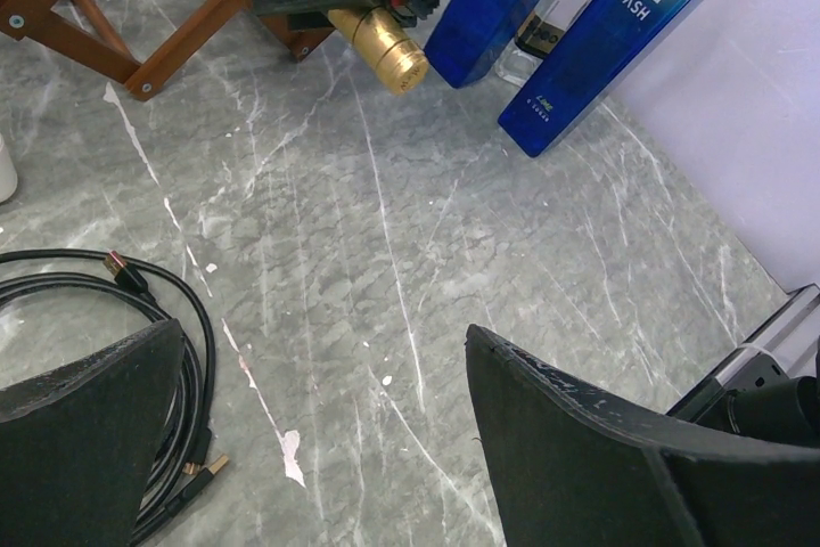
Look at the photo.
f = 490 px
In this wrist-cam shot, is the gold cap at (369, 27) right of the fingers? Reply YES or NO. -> YES
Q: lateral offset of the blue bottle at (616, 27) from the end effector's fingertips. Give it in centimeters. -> 23.4 cm to the right
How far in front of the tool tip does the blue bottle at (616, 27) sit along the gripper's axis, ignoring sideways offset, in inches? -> About 13.5 in
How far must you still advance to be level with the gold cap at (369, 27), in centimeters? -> About 20.7 cm
